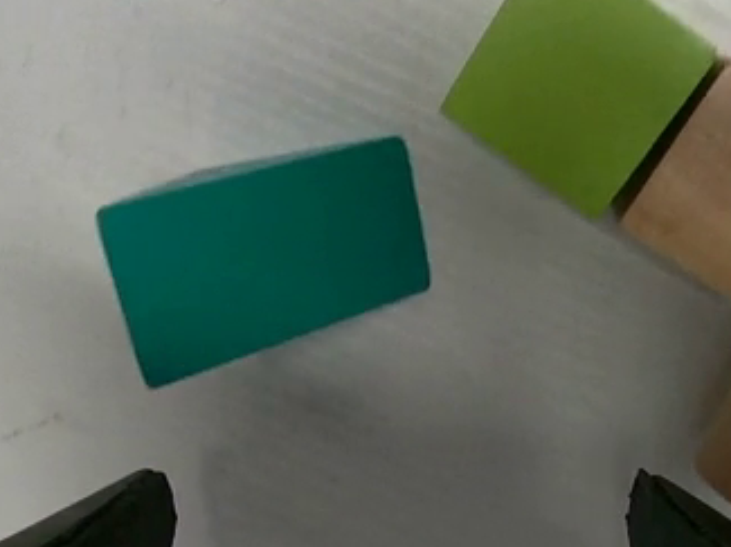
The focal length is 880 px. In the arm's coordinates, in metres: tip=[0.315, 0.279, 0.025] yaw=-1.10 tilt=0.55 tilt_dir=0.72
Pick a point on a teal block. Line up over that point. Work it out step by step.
Teal block: pixel (268, 257)
Where the gripper would land: (411, 468)
Offset right in the picture ≈ -0.017 m
Offset up in the picture ≈ 0.041 m
Picture right, in the arm's axes = (cos(yaw), sin(yaw)) = (cos(-1.10), sin(-1.10)) = (0.454, -0.891)
Picture up, in the arm's axes = (-sin(yaw), cos(yaw)) = (0.891, 0.454)
Move = offset right × picture right + offset up × picture up = -0.017 × (0.454, -0.891) + 0.041 × (0.891, 0.454) = (0.029, 0.034) m
Goal = tip + move = (0.315, 0.279) + (0.029, 0.034) = (0.344, 0.313) m
Distance to move = √(0.029² + 0.034²) = 0.045 m
Lined up to begin with (within 0.02 m)? 0.045 ≥ 0.02, so no
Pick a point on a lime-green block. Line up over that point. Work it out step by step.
Lime-green block: pixel (579, 73)
Where the gripper would land: (411, 468)
Offset right in the picture ≈ 0.026 m
Offset up in the picture ≈ 0.067 m
Picture right, in the arm's axes = (cos(yaw), sin(yaw)) = (cos(-1.10), sin(-1.10)) = (0.454, -0.891)
Picture up, in the arm's axes = (-sin(yaw), cos(yaw)) = (0.891, 0.454)
Move = offset right × picture right + offset up × picture up = 0.026 × (0.454, -0.891) + 0.067 × (0.891, 0.454) = (0.072, 0.007) m
Goal = tip + move = (0.315, 0.279) + (0.072, 0.007) = (0.387, 0.286) m
Distance to move = √(0.072² + 0.007²) = 0.072 m
Lined up to begin with (within 0.02 m)? 0.072 ≥ 0.02, so no
